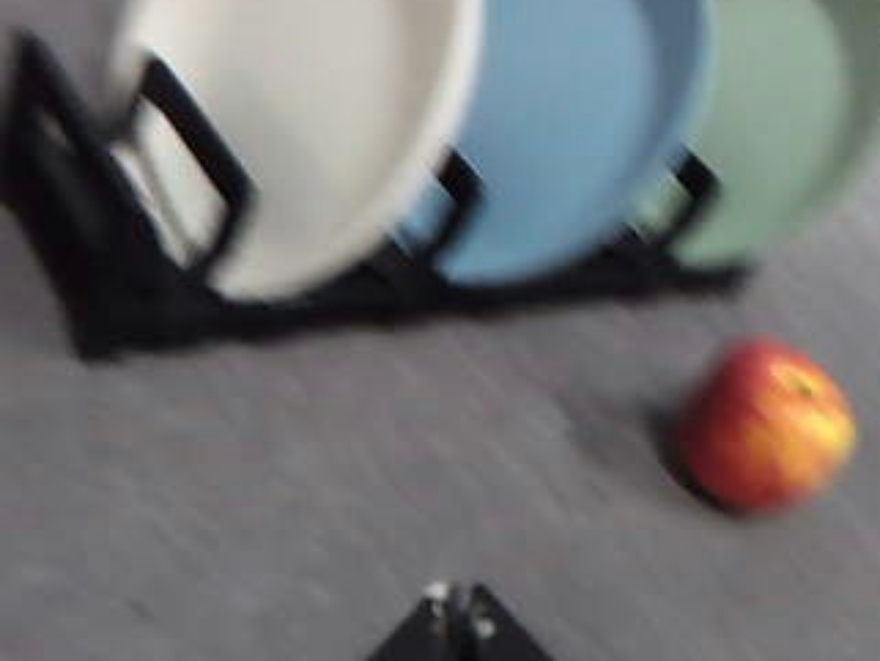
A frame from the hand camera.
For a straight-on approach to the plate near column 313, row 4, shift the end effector 2.4 in left and 1.4 in up.
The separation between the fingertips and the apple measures 16.6 in.
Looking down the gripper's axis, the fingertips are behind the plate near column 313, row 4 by 17.3 in.
